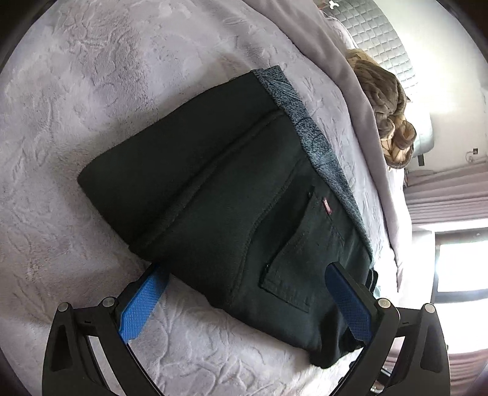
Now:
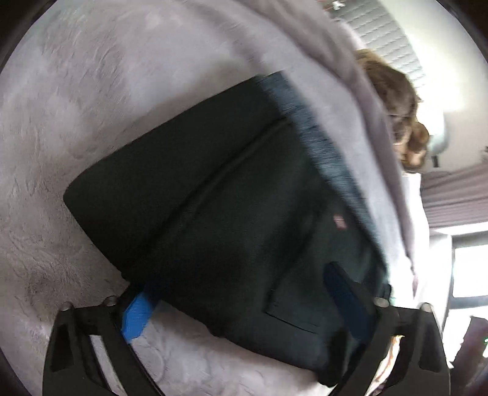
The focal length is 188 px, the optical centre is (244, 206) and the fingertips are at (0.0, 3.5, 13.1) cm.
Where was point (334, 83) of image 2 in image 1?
[325, 79]
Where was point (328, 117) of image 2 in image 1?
[319, 110]
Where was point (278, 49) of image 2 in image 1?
[275, 45]
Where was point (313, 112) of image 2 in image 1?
[305, 105]
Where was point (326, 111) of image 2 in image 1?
[316, 105]
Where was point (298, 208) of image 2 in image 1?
[289, 191]
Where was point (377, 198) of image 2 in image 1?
[363, 188]
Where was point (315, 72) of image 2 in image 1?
[307, 68]
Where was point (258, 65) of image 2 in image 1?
[257, 59]
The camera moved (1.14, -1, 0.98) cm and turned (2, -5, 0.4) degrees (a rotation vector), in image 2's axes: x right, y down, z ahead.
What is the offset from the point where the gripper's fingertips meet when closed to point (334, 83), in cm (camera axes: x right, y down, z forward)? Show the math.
Match in image 1: (325, 79)
Lens distortion: too large to triangulate
Depth by eye ≈ 20.9 cm
Right of the camera ≈ 13.1 cm
Down from the camera ≈ -18.0 cm
From the fingertips = (right, down, depth) − fingertips = (13.1, -18.0, 20.9) − (0.0, 3.5, 13.1) = (13.1, -21.5, 7.8) cm
Between the fingers? no
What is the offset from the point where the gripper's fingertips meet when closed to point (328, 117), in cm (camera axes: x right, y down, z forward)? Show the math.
Match in image 1: (319, 110)
Lens distortion: too large to triangulate
Depth by eye ≈ 18.2 cm
Right of the camera ≈ 9.6 cm
Down from the camera ≈ -10.2 cm
From the fingertips = (right, down, depth) − fingertips = (9.6, -10.2, 18.2) − (0.0, 3.5, 13.1) = (9.6, -13.7, 5.1) cm
Between the fingers? no
